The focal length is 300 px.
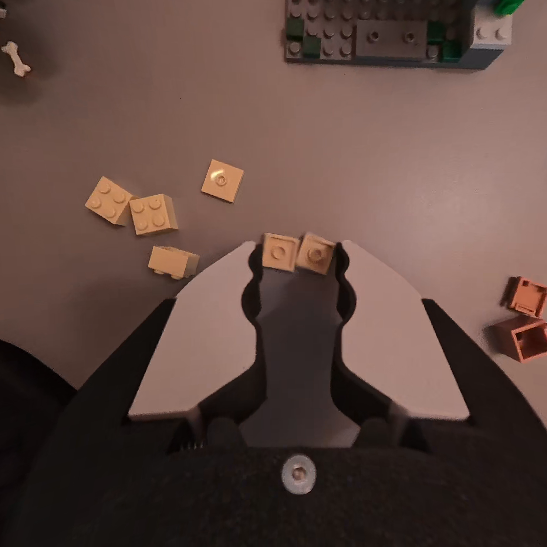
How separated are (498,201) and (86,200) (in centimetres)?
20.2

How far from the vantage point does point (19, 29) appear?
151mm

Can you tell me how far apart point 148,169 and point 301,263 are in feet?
0.29

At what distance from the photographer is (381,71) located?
0.14m

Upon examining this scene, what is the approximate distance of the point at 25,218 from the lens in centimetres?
15.7

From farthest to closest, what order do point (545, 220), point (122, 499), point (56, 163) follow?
point (56, 163) > point (545, 220) > point (122, 499)

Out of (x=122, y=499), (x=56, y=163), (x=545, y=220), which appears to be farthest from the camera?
(x=56, y=163)

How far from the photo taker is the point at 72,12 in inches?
5.83

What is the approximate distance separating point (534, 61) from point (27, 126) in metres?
0.25

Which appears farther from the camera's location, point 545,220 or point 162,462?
point 545,220

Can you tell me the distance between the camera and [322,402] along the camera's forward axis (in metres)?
0.15

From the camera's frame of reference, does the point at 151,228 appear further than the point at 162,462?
Yes

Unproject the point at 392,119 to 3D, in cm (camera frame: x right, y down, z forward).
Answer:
(5.9, -7.5, 13.8)

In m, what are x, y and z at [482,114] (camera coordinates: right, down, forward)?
(0.102, -0.077, 0.133)

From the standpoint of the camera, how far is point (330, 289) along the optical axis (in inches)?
5.76

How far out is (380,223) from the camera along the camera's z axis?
0.465 ft

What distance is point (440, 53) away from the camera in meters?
0.13

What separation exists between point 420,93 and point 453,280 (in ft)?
0.30

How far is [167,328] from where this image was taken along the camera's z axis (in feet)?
0.28

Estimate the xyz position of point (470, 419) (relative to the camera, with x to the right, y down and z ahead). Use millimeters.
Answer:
(41, 30, 59)

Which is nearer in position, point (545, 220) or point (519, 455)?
point (519, 455)

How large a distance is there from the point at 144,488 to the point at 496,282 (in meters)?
0.16
